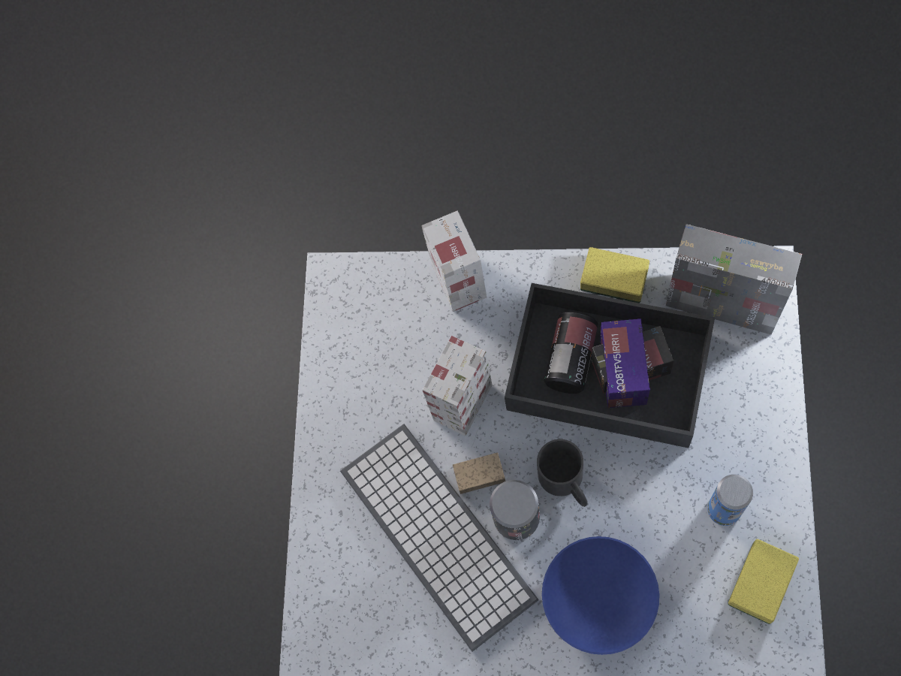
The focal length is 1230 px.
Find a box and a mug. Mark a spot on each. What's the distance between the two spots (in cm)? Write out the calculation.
Box: at (625, 363), depth ≈ 193.5 cm
Mug: at (561, 469), depth ≈ 197.1 cm
Gap across the image ≈ 19.7 cm
Depth gap = 197.1 − 193.5 = 3.6 cm
Straight-line distance = √(gap across the image² + depth gap²) = √(19.7² + 3.6²) = 20.0 cm
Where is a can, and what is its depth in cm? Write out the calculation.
Pixel: (515, 509)
Opposite edges: (491, 515), (537, 504)
Size in the image = √((537 − 491)² + (515 − 504)²) = 47 px
Real size ≈ 7.1 cm
Depth = focal length × real size ÷ size in the image = 1230 × 7.1 ÷ 47 = 185.8 cm
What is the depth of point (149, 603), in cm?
280.1
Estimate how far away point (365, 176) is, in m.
3.117
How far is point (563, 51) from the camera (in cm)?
318.8
